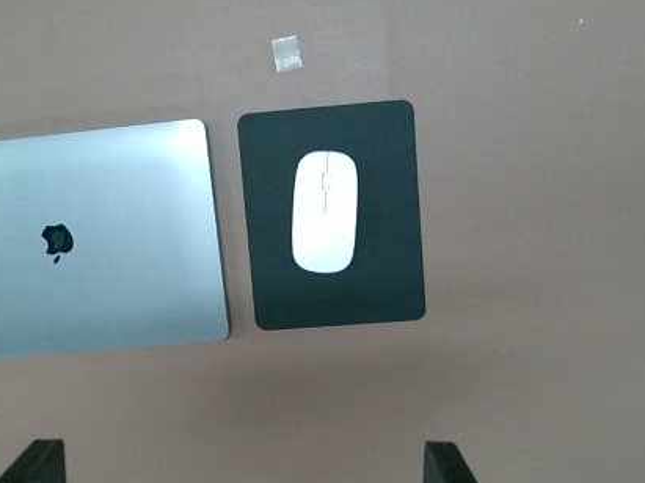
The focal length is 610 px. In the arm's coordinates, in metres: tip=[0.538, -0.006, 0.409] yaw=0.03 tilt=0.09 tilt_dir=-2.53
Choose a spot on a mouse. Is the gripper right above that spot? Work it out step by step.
Mouse: pixel (325, 210)
Where the gripper would land: (305, 233)
Error right in the picture ≈ 0.019 m
Error up in the picture ≈ 0.020 m
Picture right, in the arm's axes = (cos(yaw), sin(yaw)) = (cos(0.03), sin(0.03)) = (1.000, 0.030)
Picture up, in the arm's axes = (-sin(yaw), cos(yaw)) = (-0.030, 1.000)
Move = error right × picture right + error up × picture up = 0.019 × (1.000, 0.030) + 0.020 × (-0.030, 1.000) = (0.018, 0.021) m
Target = tip + move = (0.538, -0.006) + (0.018, 0.021) = (0.556, 0.015) m
Length of the move = √(0.018² + 0.021²) = 0.028 m
Lined up (within 0.02 m)? 0.028 ≥ 0.02, so no
